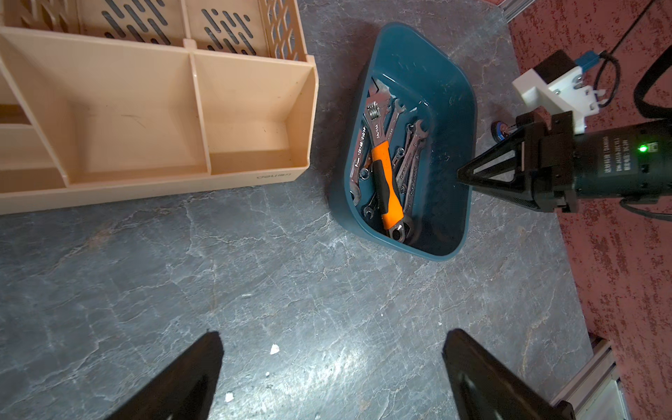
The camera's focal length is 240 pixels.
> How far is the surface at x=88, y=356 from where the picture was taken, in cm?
17.2 centimeters
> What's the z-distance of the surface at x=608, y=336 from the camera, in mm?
501 millimeters
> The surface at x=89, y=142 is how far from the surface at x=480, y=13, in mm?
668 millimeters
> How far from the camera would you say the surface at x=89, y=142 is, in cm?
16.4 centimeters
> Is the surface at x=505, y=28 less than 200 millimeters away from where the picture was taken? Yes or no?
No
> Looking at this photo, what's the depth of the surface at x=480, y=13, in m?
0.490 meters
